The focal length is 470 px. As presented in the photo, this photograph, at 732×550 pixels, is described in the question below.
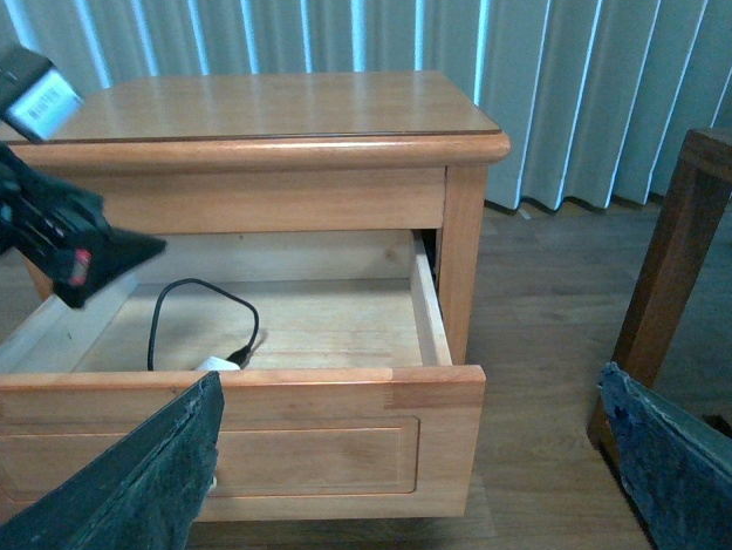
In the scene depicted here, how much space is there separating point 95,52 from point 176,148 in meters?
1.08

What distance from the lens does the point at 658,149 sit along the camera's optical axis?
1440 millimetres

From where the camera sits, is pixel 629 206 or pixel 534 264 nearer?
pixel 534 264

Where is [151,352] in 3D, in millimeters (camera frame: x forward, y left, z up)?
(453, 209, -76)

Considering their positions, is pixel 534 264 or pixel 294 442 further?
pixel 534 264

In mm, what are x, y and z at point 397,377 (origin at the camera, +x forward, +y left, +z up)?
(280, -19, -61)

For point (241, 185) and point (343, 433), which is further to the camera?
point (241, 185)

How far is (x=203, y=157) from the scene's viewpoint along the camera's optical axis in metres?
0.40

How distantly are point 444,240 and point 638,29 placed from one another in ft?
4.00

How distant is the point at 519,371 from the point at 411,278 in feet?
1.46

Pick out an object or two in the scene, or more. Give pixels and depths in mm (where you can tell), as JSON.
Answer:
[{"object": "charger", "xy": [218, 367]}, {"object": "dark wooden furniture leg", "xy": [678, 238], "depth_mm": 539}]

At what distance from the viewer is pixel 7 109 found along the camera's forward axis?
26.2 cm

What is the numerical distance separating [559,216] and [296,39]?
963 mm

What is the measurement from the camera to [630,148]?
149.1 cm

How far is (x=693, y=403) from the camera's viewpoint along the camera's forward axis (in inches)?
31.33

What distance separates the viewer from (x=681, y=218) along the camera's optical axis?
526 millimetres

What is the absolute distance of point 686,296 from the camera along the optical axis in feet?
1.91

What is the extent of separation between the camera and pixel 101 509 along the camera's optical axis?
6.2cm
